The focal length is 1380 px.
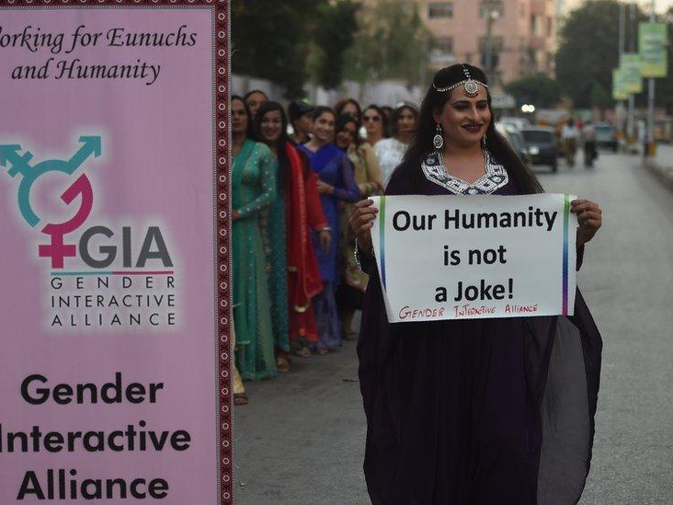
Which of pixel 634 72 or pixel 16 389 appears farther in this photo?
pixel 634 72

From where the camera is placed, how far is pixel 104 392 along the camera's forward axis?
395cm

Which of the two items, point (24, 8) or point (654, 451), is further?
point (654, 451)

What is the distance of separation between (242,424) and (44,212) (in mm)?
3661

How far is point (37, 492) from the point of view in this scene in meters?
3.94

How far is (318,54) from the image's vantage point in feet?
114

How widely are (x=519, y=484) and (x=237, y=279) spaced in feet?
14.5

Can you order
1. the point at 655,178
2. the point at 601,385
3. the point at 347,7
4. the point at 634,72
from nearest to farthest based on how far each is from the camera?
the point at 601,385
the point at 347,7
the point at 655,178
the point at 634,72

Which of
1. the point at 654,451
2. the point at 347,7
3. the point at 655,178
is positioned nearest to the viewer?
the point at 654,451

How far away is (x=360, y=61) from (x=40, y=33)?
50134mm

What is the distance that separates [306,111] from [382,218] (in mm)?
6196

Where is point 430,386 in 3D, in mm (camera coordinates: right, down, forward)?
(287, 409, 4196)

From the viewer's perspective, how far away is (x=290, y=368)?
903 cm

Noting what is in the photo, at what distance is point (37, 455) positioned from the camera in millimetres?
3935

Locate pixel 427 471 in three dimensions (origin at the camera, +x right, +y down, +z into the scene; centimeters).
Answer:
(28, 67, 419)

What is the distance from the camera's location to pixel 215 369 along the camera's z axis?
154 inches

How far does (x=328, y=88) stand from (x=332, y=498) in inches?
1172

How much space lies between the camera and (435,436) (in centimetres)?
418

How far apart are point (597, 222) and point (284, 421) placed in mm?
3510

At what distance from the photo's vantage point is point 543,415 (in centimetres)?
429

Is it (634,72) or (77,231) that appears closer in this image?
(77,231)

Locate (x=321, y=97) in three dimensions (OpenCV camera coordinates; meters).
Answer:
(-0.36, -3.69, 32.97)

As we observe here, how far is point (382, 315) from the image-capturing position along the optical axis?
4276mm
